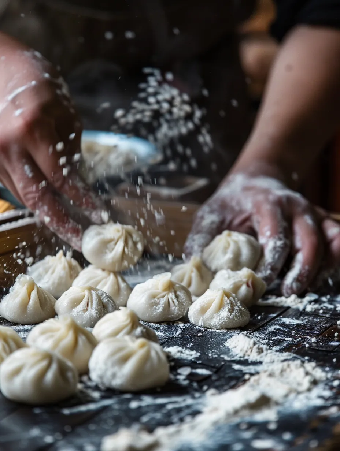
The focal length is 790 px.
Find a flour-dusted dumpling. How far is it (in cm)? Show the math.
Pixel: (129, 364)
Opposite edges: (88, 362), (168, 366)
Size in pixels = √((168 − 88)² + (366 − 362)²) = 80 px
Physical size ≈ 4.9 cm
Depth = focal length × physical size ÷ size in pixels = 790 × 4.9 ÷ 80 = 48.4 cm
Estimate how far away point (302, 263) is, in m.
0.670
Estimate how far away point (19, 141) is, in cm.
58.3
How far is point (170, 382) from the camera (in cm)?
49.7
